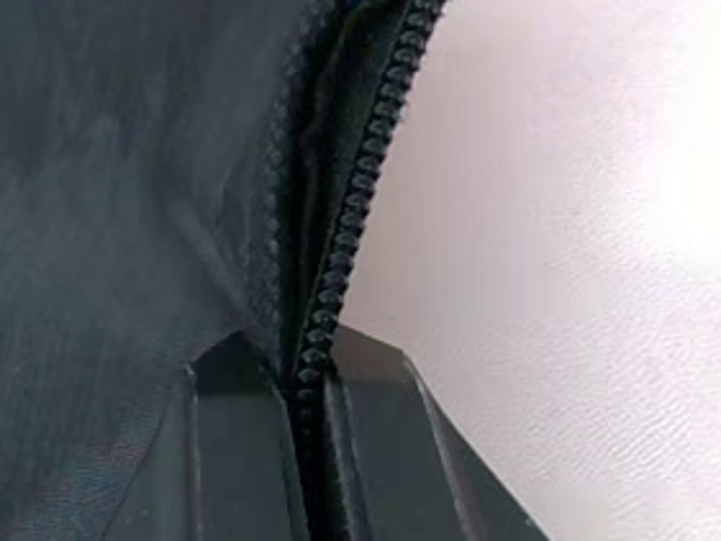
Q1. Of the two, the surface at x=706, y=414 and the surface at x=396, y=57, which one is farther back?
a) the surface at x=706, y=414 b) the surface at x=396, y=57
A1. a

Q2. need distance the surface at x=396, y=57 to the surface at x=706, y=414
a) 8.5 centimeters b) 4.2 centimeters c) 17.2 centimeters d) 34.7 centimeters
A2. a

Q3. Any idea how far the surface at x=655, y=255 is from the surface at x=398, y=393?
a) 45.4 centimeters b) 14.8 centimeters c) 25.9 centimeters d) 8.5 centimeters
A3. d

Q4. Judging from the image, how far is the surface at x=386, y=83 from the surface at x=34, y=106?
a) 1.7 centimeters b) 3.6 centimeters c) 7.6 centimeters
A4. c

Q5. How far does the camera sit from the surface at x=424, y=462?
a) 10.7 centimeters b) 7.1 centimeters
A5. b

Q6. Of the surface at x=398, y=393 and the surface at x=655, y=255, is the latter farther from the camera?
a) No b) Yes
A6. b

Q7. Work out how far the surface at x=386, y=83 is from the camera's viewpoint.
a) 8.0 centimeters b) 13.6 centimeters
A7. a

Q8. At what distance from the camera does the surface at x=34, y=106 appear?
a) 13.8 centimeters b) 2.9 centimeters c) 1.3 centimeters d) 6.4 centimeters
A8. a

